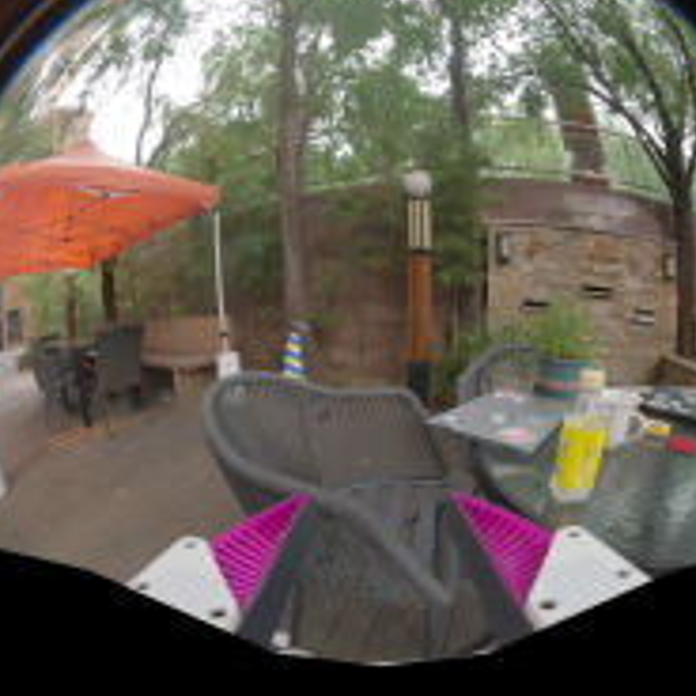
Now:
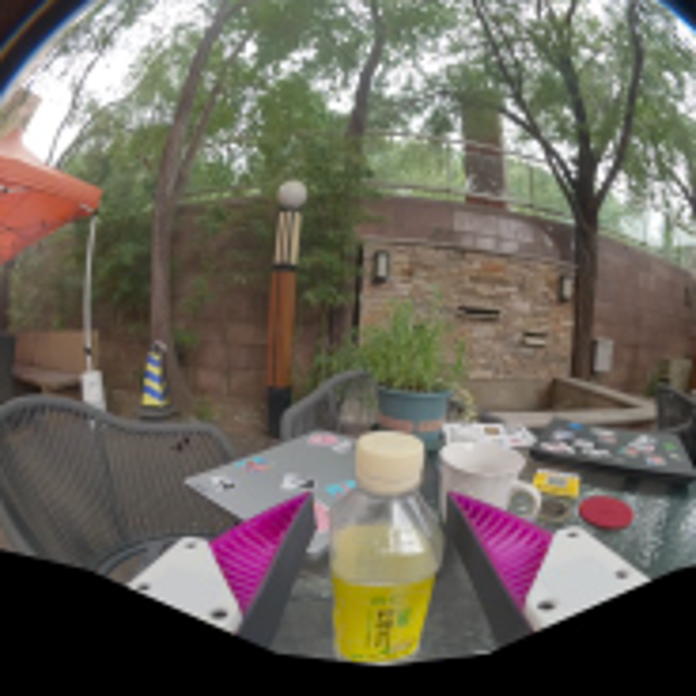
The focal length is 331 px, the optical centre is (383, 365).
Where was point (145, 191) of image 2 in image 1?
[261, 184]
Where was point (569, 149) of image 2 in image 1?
[654, 126]
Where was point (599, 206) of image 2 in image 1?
[690, 183]
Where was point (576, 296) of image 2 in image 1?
[679, 274]
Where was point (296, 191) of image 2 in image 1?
[422, 180]
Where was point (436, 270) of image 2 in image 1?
[555, 249]
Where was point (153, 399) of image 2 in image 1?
[294, 375]
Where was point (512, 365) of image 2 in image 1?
[626, 342]
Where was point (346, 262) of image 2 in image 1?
[474, 245]
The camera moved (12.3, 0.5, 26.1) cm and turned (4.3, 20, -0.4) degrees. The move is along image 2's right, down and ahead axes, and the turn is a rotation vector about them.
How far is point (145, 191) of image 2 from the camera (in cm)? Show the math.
Match in image 1: (261, 184)
Lens distortion: too large to triangulate
Depth by eye ≈ 214.2 cm
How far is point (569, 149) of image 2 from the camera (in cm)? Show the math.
Match in image 1: (654, 126)
Lens distortion: too large to triangulate
Depth by eye ≈ 317.0 cm
